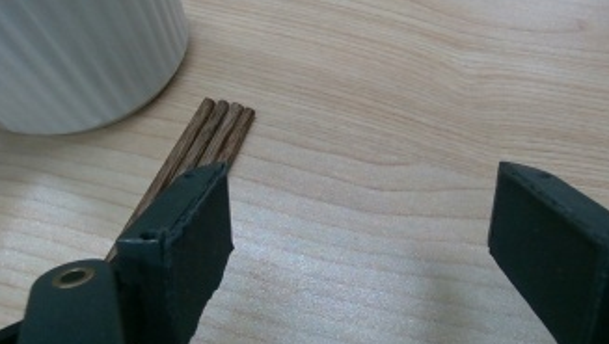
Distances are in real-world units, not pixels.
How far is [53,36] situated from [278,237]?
85 mm

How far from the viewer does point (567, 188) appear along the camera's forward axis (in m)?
0.078

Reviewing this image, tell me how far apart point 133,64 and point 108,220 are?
0.052m

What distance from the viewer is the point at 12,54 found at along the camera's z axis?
0.369 feet

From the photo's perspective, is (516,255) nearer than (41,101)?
Yes

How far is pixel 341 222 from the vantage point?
13.1cm

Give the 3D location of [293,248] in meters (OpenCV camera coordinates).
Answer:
(-0.003, 0.024, 0.128)

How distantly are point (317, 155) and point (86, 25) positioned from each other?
8.0 centimetres

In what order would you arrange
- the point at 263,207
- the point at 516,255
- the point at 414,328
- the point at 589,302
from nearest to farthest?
1. the point at 589,302
2. the point at 516,255
3. the point at 414,328
4. the point at 263,207

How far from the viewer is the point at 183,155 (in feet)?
0.465

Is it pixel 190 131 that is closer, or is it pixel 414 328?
pixel 414 328

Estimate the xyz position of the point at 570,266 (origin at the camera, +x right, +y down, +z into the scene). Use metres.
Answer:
(0.046, 0.017, 0.068)

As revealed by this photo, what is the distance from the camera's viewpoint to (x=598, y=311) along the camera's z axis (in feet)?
0.207

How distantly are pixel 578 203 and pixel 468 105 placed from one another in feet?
0.289

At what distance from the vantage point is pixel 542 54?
164mm

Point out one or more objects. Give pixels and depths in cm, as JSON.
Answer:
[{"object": "ribbed mug", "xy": [47, 23], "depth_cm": 11.0}]

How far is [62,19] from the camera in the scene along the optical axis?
0.363ft

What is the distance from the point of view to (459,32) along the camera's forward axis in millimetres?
172
